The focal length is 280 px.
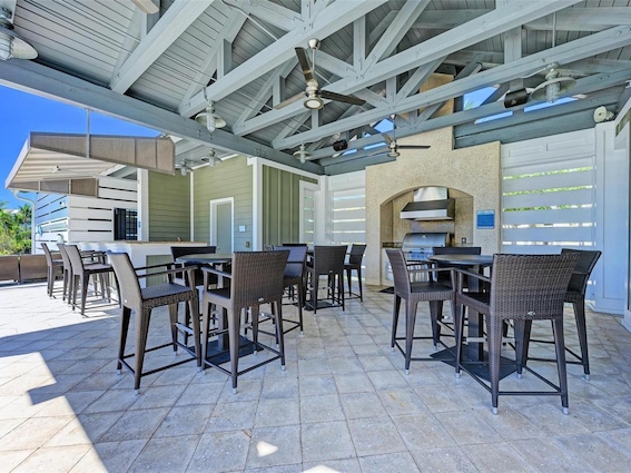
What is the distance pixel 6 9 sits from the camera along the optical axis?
2.59 m

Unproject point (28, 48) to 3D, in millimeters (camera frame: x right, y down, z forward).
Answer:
(-2570, -1686, 2583)

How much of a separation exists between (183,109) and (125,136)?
1.01 metres

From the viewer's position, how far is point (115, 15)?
10.8 ft

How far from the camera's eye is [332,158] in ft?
25.4

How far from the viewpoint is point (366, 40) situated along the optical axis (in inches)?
162

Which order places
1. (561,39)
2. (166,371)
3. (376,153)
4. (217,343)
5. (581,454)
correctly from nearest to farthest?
1. (581,454)
2. (166,371)
3. (217,343)
4. (561,39)
5. (376,153)

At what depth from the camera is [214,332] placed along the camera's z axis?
2.57m

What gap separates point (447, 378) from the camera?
224 centimetres

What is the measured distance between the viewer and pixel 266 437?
5.27 feet

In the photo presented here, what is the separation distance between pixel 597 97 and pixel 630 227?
2.19 m

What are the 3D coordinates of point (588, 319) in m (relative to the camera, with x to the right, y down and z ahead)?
(3.82, 1.17, 3.80)

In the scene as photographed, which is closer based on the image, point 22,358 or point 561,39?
point 22,358

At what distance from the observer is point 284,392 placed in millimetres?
2077

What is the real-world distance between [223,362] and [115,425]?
35.1 inches

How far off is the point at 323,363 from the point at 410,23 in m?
3.98

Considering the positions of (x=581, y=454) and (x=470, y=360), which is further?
(x=470, y=360)

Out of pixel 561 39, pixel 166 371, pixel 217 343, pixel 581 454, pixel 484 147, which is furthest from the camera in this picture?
pixel 484 147

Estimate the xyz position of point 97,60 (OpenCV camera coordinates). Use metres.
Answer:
(-2.79, -2.26, 3.67)

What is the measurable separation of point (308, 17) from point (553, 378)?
4.00 metres

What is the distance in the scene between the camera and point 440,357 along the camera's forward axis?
2560mm

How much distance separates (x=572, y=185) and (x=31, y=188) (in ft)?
35.7

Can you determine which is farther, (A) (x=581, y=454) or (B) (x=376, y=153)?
(B) (x=376, y=153)
